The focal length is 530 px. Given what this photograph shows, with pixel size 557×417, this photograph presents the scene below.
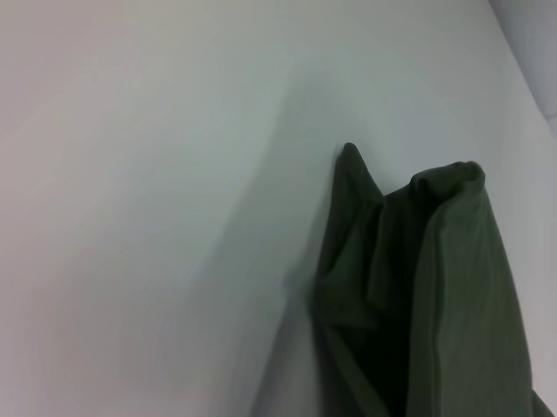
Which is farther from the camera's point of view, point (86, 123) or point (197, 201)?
point (197, 201)

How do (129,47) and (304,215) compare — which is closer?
(129,47)

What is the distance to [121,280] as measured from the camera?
17.2 cm

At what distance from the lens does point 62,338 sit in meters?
0.15

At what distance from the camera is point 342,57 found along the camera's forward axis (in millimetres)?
355

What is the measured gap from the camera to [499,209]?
55.1 centimetres

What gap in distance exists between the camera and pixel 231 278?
0.21 metres

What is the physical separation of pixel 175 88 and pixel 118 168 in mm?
52

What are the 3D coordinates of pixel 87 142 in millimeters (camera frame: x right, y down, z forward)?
(-61, -23, 177)

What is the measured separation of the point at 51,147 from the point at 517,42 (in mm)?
863

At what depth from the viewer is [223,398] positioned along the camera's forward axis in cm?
19.2

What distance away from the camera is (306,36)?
0.32 m

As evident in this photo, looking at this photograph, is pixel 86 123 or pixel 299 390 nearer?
pixel 86 123

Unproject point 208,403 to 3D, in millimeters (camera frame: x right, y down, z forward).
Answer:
(-22, 67, 186)

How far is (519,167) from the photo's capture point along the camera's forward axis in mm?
680

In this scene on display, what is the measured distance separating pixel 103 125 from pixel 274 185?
0.307ft

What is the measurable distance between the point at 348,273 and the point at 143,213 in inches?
4.72

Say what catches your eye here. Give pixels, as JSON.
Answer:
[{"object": "shirt", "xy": [435, 295]}]
